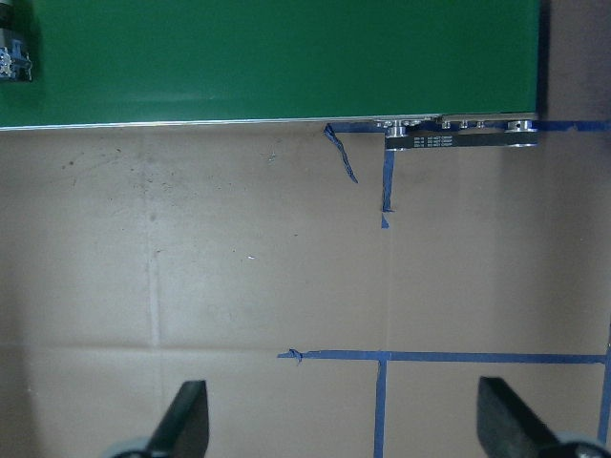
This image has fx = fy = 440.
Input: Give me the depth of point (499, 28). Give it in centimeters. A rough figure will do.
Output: 36 centimeters.
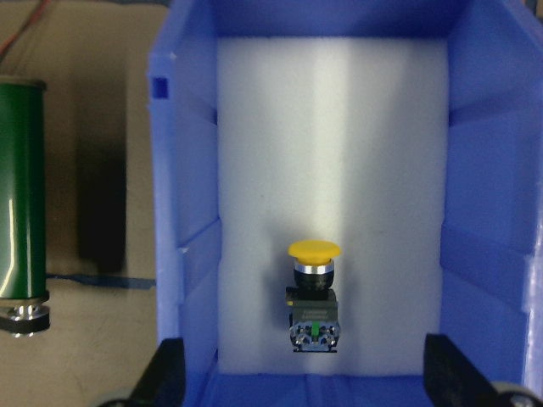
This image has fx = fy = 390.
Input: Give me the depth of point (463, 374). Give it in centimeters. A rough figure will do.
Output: 12 centimeters.
